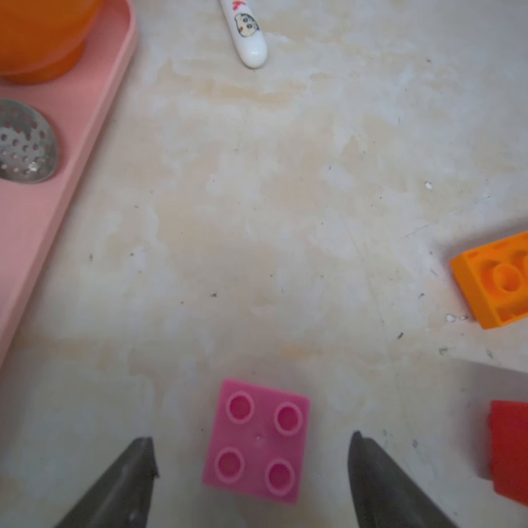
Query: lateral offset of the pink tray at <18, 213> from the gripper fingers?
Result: left: 10.0 centimeters
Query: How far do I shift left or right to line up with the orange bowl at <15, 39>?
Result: left: 9.0 centimeters
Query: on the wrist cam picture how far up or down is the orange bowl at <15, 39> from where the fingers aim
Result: up: 11.5 centimeters
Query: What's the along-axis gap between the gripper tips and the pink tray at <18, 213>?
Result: 6.7 centimeters
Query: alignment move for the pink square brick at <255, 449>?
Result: right: 0.4 centimeters / down: 0.4 centimeters
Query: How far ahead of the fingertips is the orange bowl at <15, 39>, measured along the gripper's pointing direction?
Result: 8.1 centimeters
